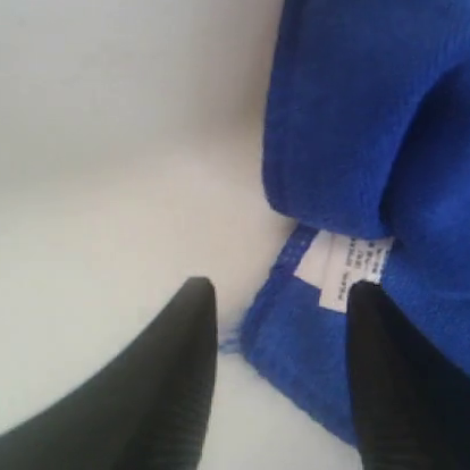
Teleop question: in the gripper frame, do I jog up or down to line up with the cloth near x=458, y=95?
Up.

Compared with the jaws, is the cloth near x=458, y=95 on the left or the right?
Right.

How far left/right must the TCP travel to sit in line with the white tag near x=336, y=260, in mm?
15mm right.

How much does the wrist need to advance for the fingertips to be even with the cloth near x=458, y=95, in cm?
3.8cm.

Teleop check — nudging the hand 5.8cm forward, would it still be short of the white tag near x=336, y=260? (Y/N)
N.

